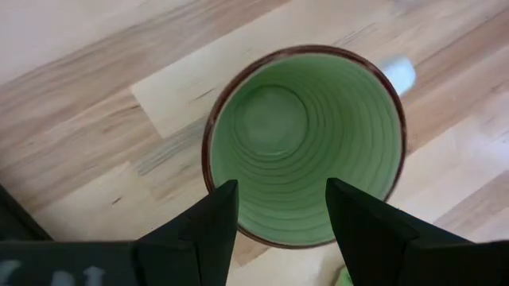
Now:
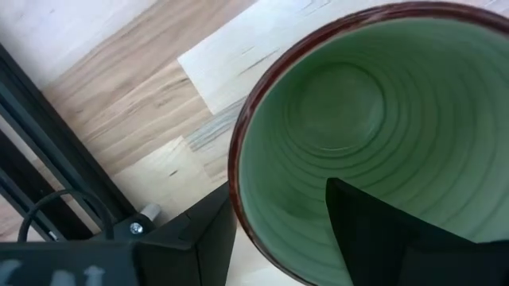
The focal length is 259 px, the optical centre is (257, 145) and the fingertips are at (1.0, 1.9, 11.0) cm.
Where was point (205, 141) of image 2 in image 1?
[154, 165]
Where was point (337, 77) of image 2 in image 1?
[270, 96]
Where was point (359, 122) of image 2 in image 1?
[289, 131]
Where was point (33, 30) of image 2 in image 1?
out of view
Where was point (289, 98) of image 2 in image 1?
[234, 115]
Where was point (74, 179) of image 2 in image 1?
out of view
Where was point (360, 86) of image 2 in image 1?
[288, 102]
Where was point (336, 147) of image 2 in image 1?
[274, 152]
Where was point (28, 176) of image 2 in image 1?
out of view
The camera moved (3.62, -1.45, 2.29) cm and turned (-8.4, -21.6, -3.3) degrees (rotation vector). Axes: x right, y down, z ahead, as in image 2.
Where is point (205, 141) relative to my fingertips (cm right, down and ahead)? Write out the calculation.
Same point in image 1: (154, 165)
Lens distortion: small
With the camera's turn undone = (154, 165) rotated by (8.4, 21.6, 3.3) degrees = (257, 124)
Disparity in x = 257 - 205 = 52 px
Pixels from centre = 257 - 257 = 0 px
Depth = (focal length * move right - pixels from centre * move ahead) / disparity = (259 * 3.62 - 0 * 2.29) / 52 = (937.58 - 0) / 52 = 937.58 / 52 = 18.0 cm
Right of the camera = (x - centre x) * depth / focal length = (205 - 257) * 18.0 / 259 = -3.6 cm
Down from the camera = (y - centre y) * depth / focal length = (141 - 145) * 18.0 / 259 = -0.3 cm
From the fingertips = (right, down, depth) - fingertips = (-3.6, -0.3, 18.0) - (1.0, 1.9, 11.0) = (-4.6, -2.2, 7.0) cm
Between the fingers? no
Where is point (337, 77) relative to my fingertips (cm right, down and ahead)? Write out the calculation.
Same point in image 1: (270, 96)
Lens distortion: small
With the camera's turn undone = (270, 96) rotated by (8.4, 21.6, 3.3) degrees = (383, 52)
Disparity in x = 383 - 337 = 46 px
Pixels from centre = 383 - 257 = 126 px
Depth = (focal length * move right - pixels from centre * move ahead) / disparity = (259 * 3.62 - 126 * 2.29) / 46 = (937.58 - 288.54) / 46 = 649.04 / 46 = 14.1 cm
Right of the camera = (x - centre x) * depth / focal length = (337 - 257) * 14.1 / 259 = 4.4 cm
Down from the camera = (y - centre y) * depth / focal length = (77 - 145) * 14.1 / 259 = -3.7 cm
From the fingertips = (right, down, depth) - fingertips = (4.4, -3.7, 14.1) - (1.0, 1.9, 11.0) = (3.4, -5.6, 3.1) cm
Between the fingers? no
